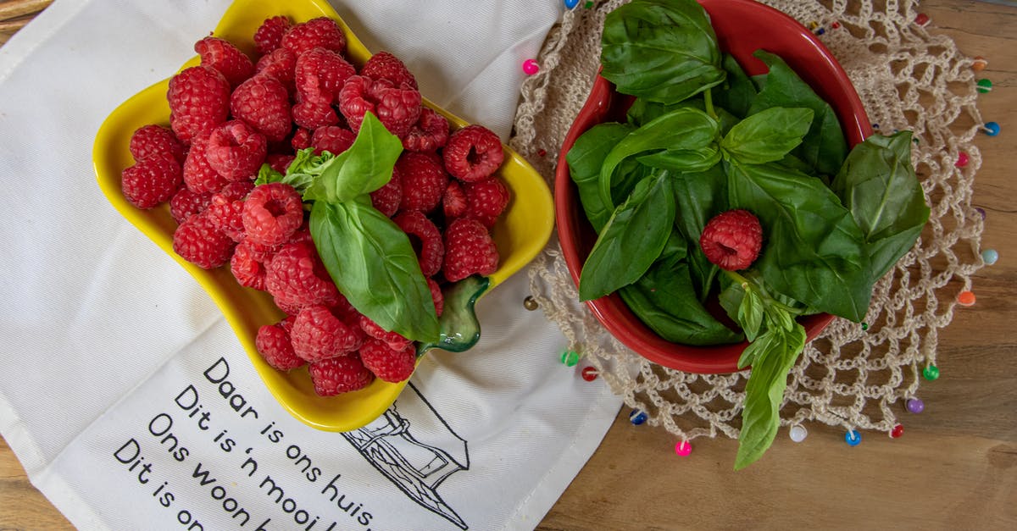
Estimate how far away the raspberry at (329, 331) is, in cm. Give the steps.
Edge pixels: (290, 337), (361, 337)
True size ≈ 2.4 cm
Size in the image = 361 - 290 = 71 px
Focal length ≈ 1220 px
Depth = focal length * true size / size in the image = 1220 * 2.4 / 71 = 41.2 cm
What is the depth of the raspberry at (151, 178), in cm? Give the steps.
Edge pixels: (121, 181), (182, 181)
True size ≈ 2.2 cm
Size in the image = 182 - 121 = 61 px
Depth = focal length * true size / size in the image = 1220 * 2.2 / 61 = 44.0 cm
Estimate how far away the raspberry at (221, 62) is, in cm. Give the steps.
Edge pixels: (199, 40), (249, 77)
True size ≈ 2.2 cm
Size in the image = sqrt((249 - 199)^2 + (77 - 40)^2) = 62 px
Depth = focal length * true size / size in the image = 1220 * 2.2 / 62 = 43.3 cm
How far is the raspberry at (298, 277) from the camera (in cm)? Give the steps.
Edge pixels: (295, 242), (330, 306)
True size ≈ 2.5 cm
Size in the image = sqrt((330 - 295)^2 + (306 - 242)^2) = 73 px
Depth = focal length * true size / size in the image = 1220 * 2.5 / 73 = 41.8 cm
